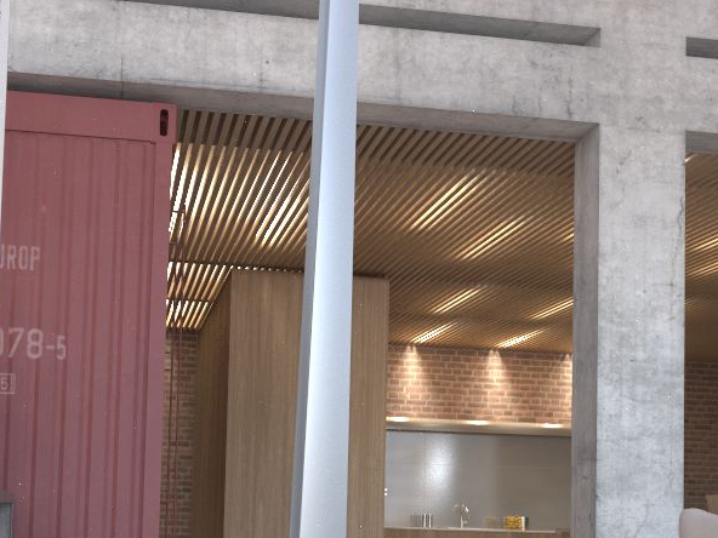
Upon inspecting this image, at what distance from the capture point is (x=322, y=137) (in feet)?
6.37

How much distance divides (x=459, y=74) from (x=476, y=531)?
7742mm

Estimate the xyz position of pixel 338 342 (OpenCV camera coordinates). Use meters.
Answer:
(-0.03, 0.13, 1.87)

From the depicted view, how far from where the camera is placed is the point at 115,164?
5877mm

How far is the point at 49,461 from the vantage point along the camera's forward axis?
5431 mm

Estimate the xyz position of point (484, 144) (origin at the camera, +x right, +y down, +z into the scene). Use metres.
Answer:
(0.76, -0.74, 6.82)

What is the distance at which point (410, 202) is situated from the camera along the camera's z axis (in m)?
7.99

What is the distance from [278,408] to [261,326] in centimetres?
77

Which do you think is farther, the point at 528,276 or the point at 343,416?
the point at 528,276

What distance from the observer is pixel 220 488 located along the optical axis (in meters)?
9.92

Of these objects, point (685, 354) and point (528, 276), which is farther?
point (685, 354)

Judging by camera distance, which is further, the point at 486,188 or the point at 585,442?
the point at 486,188

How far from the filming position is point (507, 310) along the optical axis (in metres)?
11.9

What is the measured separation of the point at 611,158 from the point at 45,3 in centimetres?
326

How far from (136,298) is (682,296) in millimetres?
3109

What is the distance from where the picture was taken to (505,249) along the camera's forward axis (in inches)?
365

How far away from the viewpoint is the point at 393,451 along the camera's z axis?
43.9 ft

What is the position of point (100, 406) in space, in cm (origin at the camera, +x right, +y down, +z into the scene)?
(-138, 72, 556)

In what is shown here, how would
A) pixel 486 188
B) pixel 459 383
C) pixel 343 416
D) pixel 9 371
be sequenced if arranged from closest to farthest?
pixel 343 416 < pixel 9 371 < pixel 486 188 < pixel 459 383

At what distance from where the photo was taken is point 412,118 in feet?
21.0

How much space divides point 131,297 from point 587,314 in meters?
2.62

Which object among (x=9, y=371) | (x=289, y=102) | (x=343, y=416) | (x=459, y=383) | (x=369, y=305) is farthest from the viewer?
(x=459, y=383)

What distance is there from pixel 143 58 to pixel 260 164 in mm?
1421
